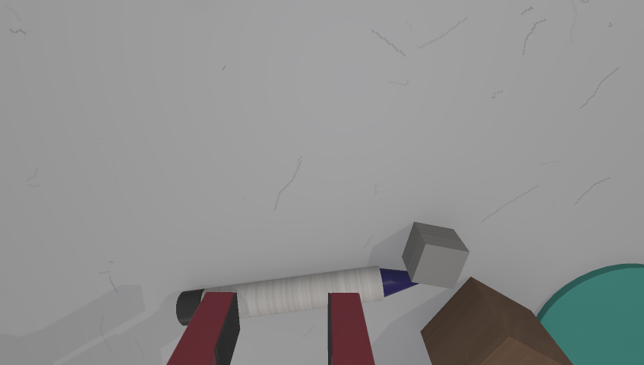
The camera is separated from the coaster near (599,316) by twenty centimetres.
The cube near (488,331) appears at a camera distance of seventeen centimetres.
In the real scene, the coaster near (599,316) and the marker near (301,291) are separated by seventeen centimetres, point to point.
